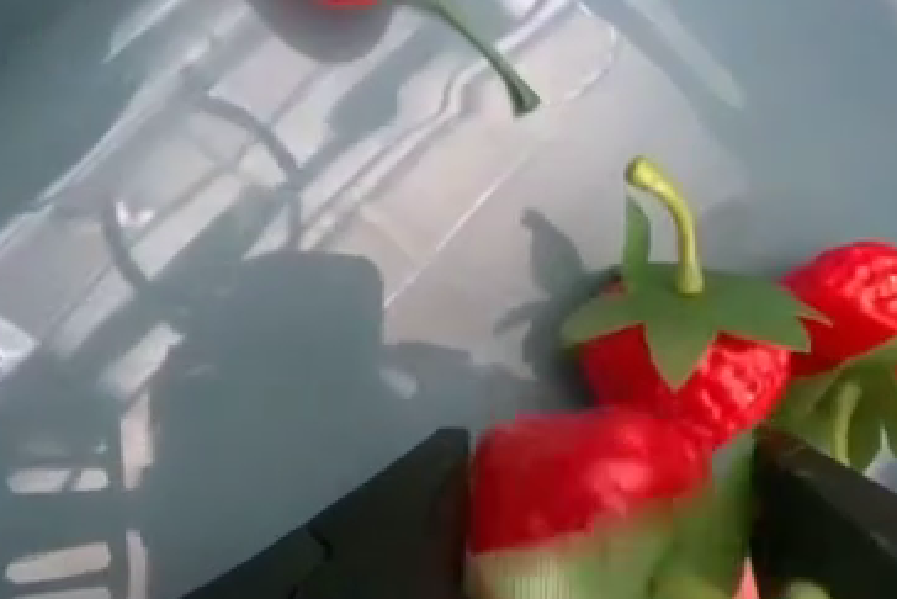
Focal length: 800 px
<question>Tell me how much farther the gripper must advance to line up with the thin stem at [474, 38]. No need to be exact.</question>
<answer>The approach depth from the fingertips to the thin stem at [474, 38] is about 4 centimeters.</answer>
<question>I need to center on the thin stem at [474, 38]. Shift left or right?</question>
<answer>Compared with the jaws, the thin stem at [474, 38] is off to the left.</answer>
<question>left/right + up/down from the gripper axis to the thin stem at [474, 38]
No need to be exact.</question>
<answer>To center the thin stem at [474, 38] on the tool axis, the gripper moves 2 centimeters left and 5 centimeters up.</answer>
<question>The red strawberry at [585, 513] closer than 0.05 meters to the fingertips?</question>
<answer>yes</answer>
